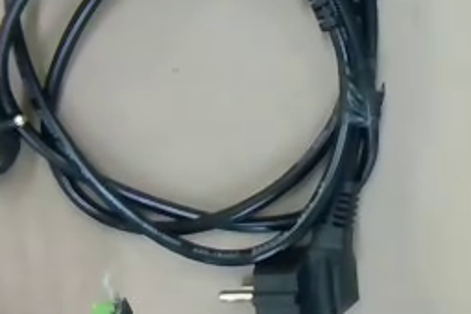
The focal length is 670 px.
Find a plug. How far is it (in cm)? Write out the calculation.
Pixel: (303, 287)
Edge pixels: (290, 247), (343, 311)
Size in pixels = sqrt((343 - 290)^2 + (311 - 247)^2) = 83 px
True size: about 3.3 cm
Depth = focal length * true size / size in pixels = 670 * 3.3 / 83 = 26.6 cm
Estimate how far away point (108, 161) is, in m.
0.276
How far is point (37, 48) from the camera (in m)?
0.268
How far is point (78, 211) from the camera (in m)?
0.280
